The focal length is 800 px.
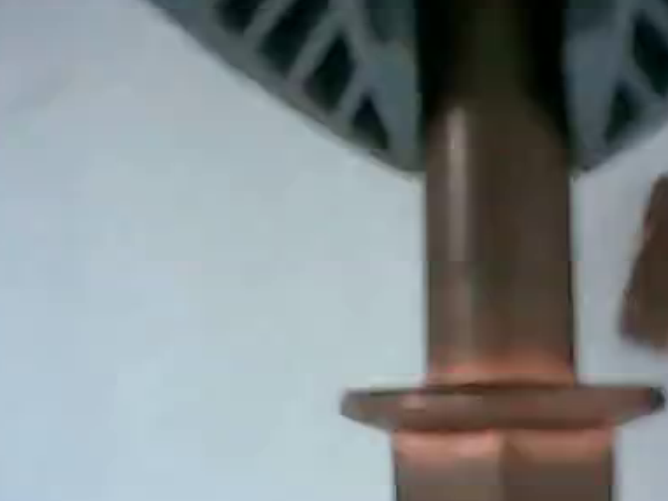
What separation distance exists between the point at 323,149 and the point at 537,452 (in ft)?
0.328

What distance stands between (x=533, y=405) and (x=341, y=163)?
3.88 inches

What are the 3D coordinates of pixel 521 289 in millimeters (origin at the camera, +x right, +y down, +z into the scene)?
(17, 4, 74)

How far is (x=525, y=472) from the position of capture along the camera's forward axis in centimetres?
7.0

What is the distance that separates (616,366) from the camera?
17.6cm

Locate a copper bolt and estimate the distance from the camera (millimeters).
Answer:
(498, 317), 74 millimeters

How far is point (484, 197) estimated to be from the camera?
75 mm

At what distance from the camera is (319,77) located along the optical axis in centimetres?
8.0

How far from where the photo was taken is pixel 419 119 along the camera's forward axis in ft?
0.266

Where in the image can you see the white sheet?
[76,475]

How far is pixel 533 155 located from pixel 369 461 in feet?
0.348

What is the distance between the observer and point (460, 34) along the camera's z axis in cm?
7.9

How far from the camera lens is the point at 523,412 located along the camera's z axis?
6.9 cm

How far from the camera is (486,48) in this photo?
78 millimetres

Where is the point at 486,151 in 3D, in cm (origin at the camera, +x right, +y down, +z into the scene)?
(1.4, -0.9, 7.6)
